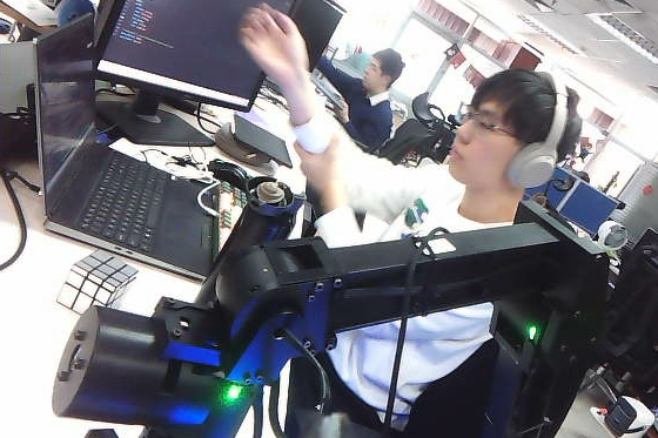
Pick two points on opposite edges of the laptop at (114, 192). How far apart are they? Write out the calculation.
True span ≈ 31.9 cm
Opposite edges: (36, 72), (164, 268)
Span in the image = √((164 − 36)² + (268 − 72)²) = 234 px
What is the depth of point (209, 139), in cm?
149.5
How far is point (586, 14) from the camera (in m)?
5.463
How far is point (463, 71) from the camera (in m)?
6.569
